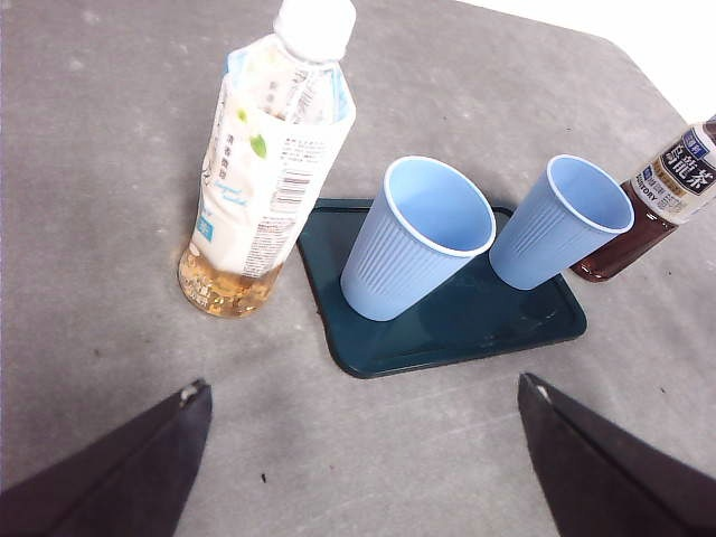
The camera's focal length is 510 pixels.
from the fingertips, is the tray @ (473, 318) under 14 cm away
(yes/no)
no
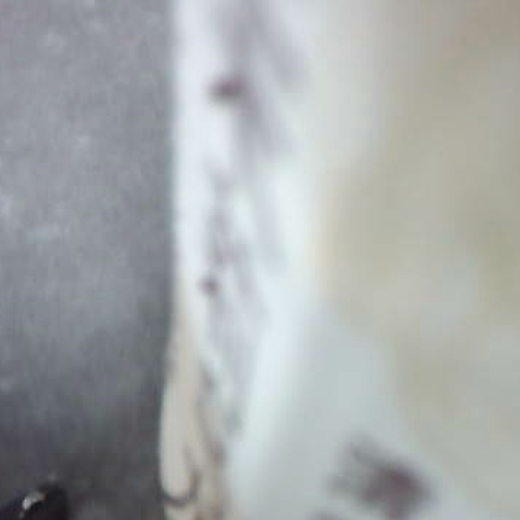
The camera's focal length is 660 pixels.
from the fingertips, is the bottle under 4.4 cm away
(yes/no)
yes
